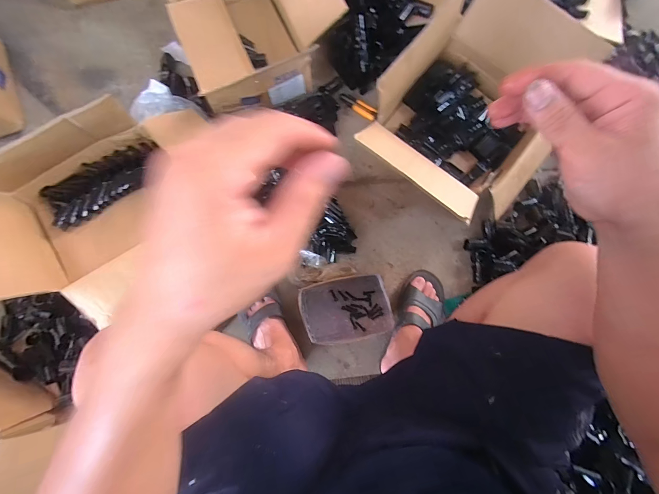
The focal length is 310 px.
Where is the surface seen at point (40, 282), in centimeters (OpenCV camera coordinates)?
(-57.8, 7.1, 61.0)

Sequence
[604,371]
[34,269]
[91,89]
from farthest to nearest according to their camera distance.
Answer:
[91,89] > [34,269] > [604,371]

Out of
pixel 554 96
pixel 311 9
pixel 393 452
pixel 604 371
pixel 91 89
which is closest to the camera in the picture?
pixel 554 96

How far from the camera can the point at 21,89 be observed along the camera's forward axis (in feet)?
2.996

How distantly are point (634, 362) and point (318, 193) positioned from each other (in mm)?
322

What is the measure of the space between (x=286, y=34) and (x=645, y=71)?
1.034 m

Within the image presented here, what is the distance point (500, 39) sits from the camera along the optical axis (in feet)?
2.407

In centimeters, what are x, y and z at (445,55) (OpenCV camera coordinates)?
(30.9, -50.9, 81.0)

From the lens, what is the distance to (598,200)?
22.5cm

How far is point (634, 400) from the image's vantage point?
11.10 inches

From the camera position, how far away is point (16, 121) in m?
0.853

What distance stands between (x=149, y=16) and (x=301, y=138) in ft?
3.992

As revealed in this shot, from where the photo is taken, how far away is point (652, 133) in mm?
210

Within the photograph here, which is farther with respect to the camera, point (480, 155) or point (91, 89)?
point (91, 89)

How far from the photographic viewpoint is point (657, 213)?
0.215m

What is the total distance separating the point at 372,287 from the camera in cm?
78.5

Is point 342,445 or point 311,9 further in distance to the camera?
point 311,9

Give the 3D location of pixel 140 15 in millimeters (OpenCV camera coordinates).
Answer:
(-617, -757, 997)

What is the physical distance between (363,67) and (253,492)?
0.985 m

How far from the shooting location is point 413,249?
31.95 inches

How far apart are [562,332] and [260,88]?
0.788 m

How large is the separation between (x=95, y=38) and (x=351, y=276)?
3.614 ft

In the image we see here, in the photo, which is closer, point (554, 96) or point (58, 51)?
point (554, 96)
